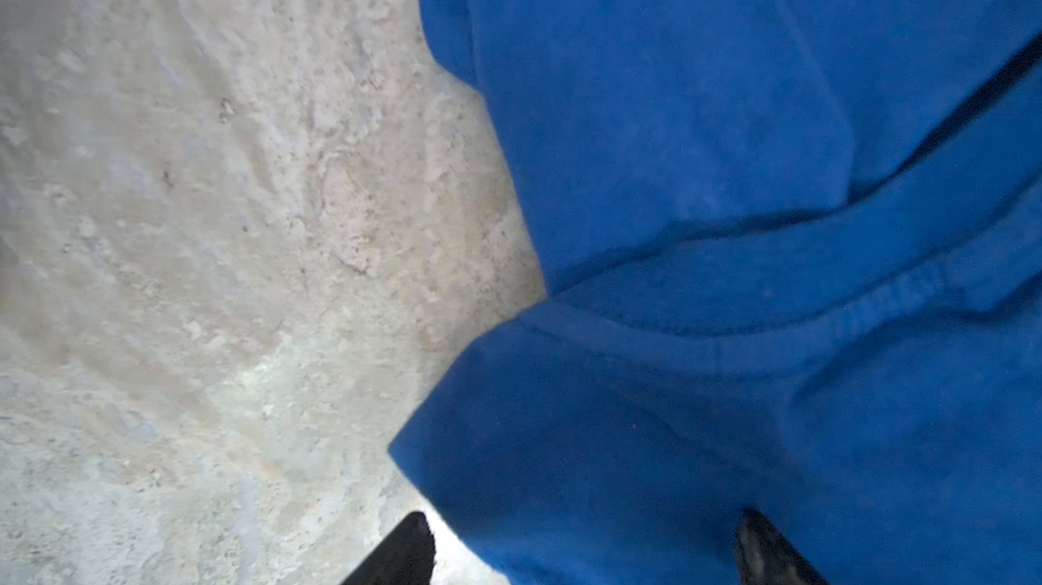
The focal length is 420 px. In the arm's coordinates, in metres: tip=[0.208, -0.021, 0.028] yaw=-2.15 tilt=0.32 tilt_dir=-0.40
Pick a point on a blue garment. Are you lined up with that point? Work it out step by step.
Blue garment: pixel (842, 118)
Spot straight below the gripper: (573, 500)
Gap right in the picture ≈ 0.055 m
Gap up in the picture ≈ 0.085 m
Picture right, in the arm's axes = (cos(yaw), sin(yaw)) = (cos(-2.15), sin(-2.15)) = (-0.547, -0.837)
Picture up, in the arm's axes = (-sin(yaw), cos(yaw)) = (0.837, -0.547)
Move = gap right × picture right + gap up × picture up = 0.055 × (-0.547, -0.837) + 0.085 × (0.837, -0.547) = (0.041, -0.093) m
New position = tip + move = (0.208, -0.021) + (0.041, -0.093) = (0.249, -0.114) m
Length of the move = √(0.041² + (-0.093)²) = 0.102 m
Lined up (within 0.02 m)? 0.102 ≥ 0.02, so no
